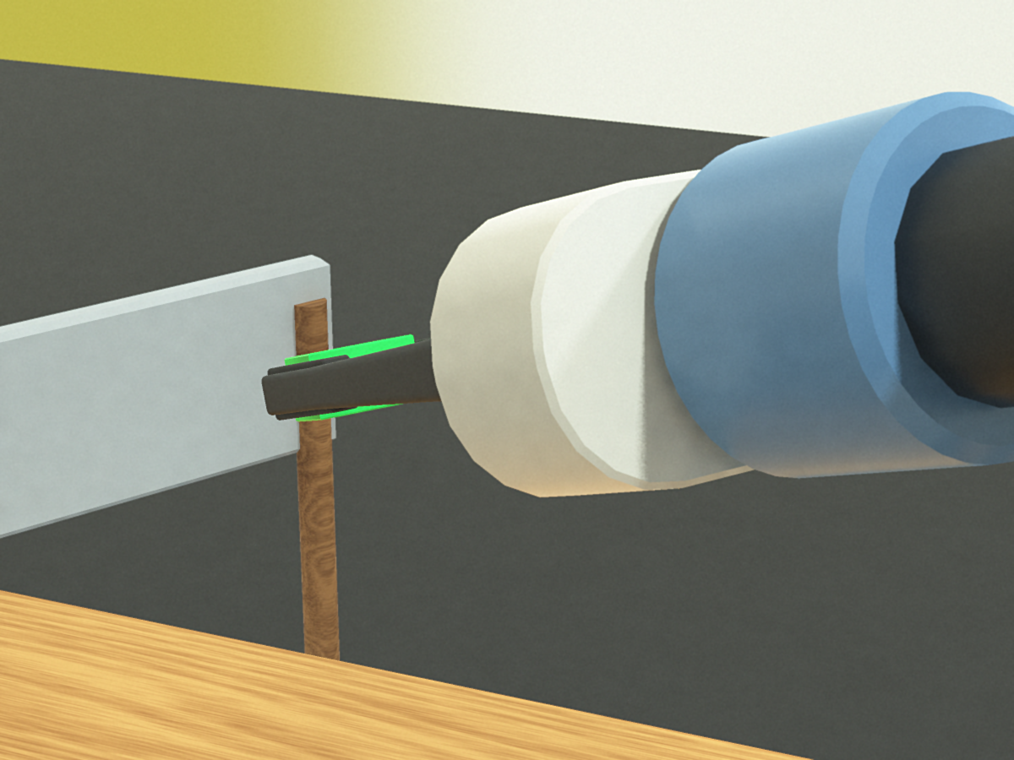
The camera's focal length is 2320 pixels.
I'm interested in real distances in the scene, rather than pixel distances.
The estimated distance from pixel column 787, row 257 to pixel column 958, row 142 is 3.5 cm.
Between pixel column 307, row 143 and pixel column 925, row 569, the one that comes first in depth is pixel column 925, row 569.
The range from the camera to pixel column 787, row 257 is 38.3 cm.
Between pixel column 166, row 529 and pixel column 797, row 435, the one more in the foreground is pixel column 797, row 435.
From where the picture was taken, pixel column 958, row 142 is about 38.6 cm away.
